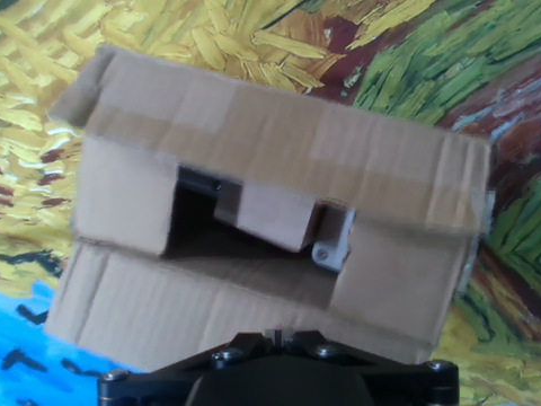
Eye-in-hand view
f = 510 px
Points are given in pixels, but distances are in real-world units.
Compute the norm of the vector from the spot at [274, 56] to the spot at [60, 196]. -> 0.22 meters
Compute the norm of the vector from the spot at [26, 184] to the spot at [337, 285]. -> 0.32 meters
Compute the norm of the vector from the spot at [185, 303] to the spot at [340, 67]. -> 0.21 meters
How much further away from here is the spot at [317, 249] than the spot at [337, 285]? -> 0.06 meters
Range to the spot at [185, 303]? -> 0.27 meters
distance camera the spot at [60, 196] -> 0.45 meters
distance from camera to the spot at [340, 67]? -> 0.38 meters
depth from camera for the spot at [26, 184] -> 0.45 meters
